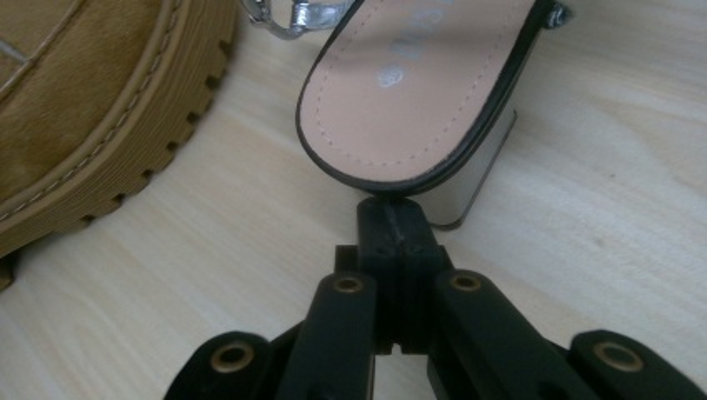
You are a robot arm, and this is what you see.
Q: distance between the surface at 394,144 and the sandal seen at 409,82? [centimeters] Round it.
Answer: Looks like 2 cm.
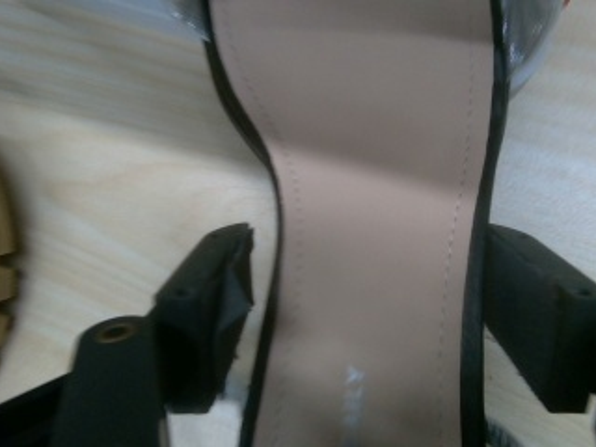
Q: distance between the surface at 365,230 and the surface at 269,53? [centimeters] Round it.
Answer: Looks like 6 cm.
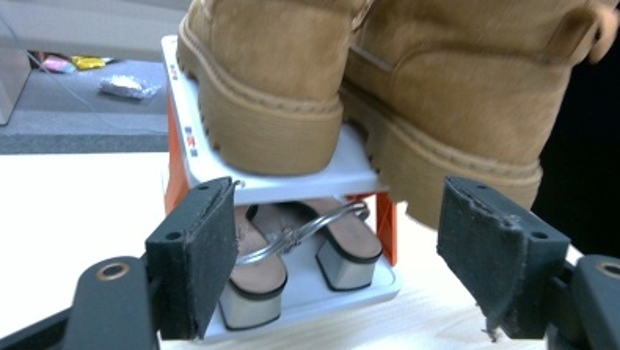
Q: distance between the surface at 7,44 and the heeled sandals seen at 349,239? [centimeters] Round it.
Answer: Looks like 154 cm.
